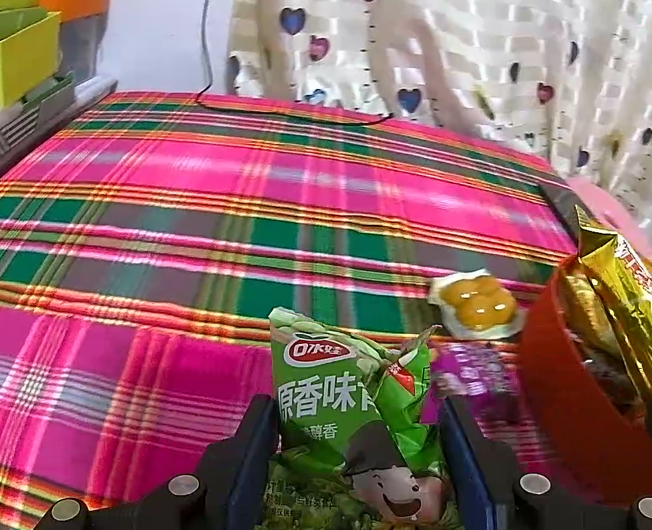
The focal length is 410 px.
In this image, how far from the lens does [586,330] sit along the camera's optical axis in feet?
0.800

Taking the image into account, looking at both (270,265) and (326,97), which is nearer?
(270,265)

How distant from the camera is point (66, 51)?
0.553 metres

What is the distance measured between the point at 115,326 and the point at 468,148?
553mm

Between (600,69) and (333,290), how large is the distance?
2.451ft

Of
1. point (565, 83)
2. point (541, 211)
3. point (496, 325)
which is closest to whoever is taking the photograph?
point (496, 325)

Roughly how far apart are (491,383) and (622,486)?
0.109m

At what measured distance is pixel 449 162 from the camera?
20.89 inches

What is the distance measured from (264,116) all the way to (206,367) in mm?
424

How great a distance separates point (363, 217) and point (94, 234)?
0.765ft

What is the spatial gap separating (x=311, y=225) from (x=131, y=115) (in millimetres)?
347

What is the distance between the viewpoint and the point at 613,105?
66.4cm

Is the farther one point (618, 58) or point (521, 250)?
point (618, 58)

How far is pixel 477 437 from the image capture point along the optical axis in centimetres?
8.9

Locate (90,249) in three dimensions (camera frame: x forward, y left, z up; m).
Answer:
(0.279, 0.181, 0.015)

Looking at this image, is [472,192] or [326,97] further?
[326,97]

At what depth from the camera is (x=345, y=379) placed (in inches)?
4.10

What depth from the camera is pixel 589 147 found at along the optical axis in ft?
2.365

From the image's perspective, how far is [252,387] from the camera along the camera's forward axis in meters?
0.214

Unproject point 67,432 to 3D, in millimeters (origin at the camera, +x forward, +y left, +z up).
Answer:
(169, 135, -82)

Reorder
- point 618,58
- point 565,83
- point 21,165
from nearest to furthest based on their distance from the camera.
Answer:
point 21,165
point 618,58
point 565,83

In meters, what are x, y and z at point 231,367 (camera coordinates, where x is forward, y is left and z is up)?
(0.222, 0.053, -0.057)

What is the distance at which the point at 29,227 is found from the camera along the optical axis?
28.8cm
